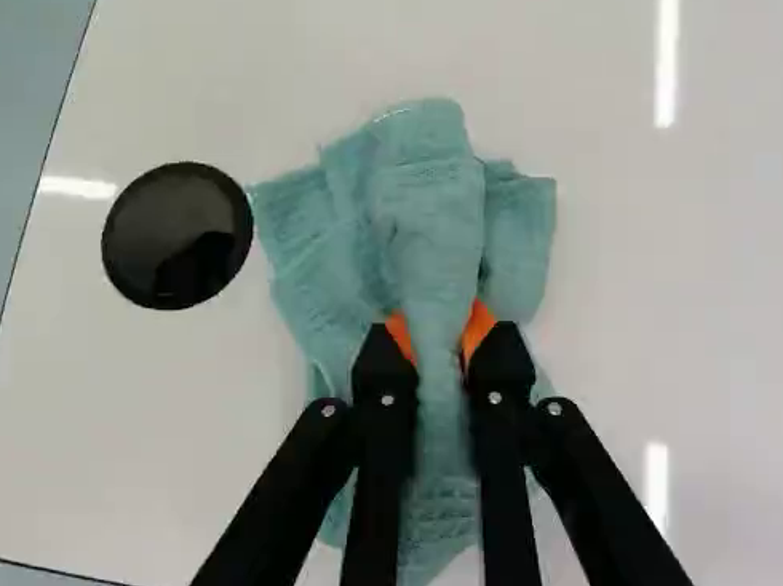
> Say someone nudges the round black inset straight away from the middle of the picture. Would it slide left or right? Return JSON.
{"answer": "left"}
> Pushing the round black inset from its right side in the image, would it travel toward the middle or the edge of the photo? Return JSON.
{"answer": "the edge"}
